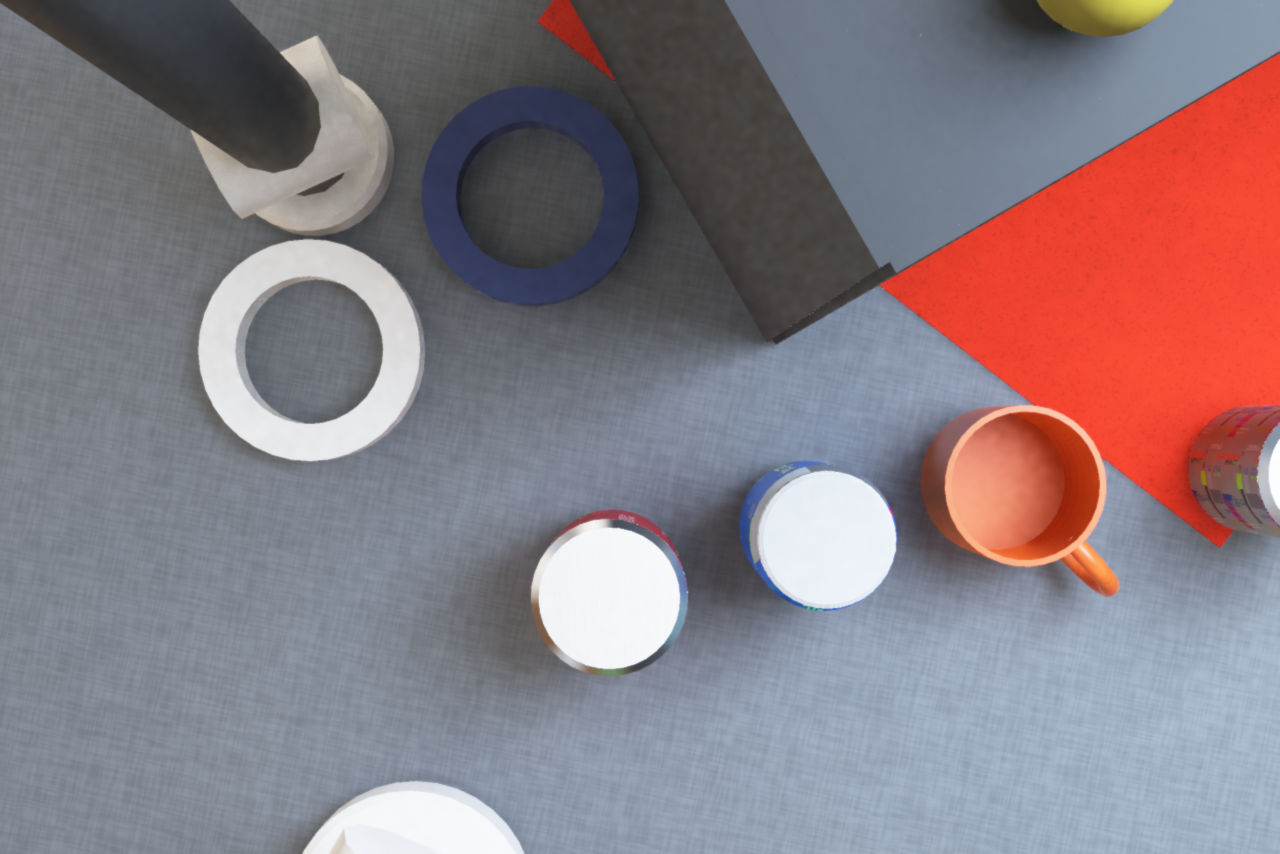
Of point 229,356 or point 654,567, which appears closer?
point 654,567

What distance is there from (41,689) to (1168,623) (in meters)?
0.593

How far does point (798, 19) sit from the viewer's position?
537 millimetres

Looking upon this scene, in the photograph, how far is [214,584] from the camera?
3.332 ft

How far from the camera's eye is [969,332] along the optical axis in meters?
1.013

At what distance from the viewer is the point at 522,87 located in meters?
0.991

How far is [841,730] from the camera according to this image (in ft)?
3.332

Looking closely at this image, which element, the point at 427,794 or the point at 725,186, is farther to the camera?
the point at 427,794

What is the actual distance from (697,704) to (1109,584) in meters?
0.222

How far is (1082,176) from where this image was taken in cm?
101.3

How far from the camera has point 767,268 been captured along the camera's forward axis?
31.97 inches

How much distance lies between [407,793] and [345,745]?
5.2cm

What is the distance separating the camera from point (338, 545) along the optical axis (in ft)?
3.332

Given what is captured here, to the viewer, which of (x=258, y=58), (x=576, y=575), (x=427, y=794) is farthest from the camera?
(x=427, y=794)

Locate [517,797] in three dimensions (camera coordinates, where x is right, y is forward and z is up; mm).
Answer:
(-64, 1016, -195)

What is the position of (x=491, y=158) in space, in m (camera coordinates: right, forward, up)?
(-0.078, 1.016, 0.141)

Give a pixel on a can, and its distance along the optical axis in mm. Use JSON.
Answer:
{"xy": [610, 593], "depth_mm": 906}

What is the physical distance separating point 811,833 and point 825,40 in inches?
22.74
